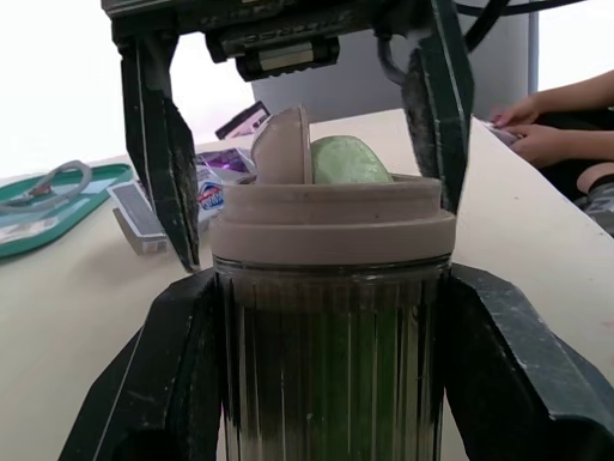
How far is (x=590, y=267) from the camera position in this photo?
0.241 m

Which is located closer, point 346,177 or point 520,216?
point 346,177

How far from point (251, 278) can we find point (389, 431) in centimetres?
3.5

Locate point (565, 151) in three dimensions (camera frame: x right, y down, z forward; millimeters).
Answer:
(484, -148, 900)

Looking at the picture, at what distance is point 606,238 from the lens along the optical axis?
10.29 inches

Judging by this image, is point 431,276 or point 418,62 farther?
point 418,62

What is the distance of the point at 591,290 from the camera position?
22.6 cm

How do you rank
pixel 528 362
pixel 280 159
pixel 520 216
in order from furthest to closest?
pixel 520 216, pixel 280 159, pixel 528 362

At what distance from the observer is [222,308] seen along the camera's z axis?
8.4 cm

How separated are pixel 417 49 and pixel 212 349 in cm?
9.7

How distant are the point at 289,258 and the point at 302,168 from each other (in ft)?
0.070

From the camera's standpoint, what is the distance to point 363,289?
0.239 feet

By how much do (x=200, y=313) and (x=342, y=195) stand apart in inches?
1.17

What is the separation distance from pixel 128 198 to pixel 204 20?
0.818 feet

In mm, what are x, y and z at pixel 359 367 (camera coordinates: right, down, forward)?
(8, 22, 75)

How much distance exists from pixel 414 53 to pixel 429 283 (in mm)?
80

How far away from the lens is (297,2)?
0.140 metres

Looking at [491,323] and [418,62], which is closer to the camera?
[491,323]

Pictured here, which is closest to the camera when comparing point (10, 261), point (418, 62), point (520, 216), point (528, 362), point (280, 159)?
point (528, 362)

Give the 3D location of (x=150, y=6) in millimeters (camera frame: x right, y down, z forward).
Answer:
(-45, -64, 131)

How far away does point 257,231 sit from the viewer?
0.074 m

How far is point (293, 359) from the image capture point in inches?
2.99

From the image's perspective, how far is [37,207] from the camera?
19.20 inches
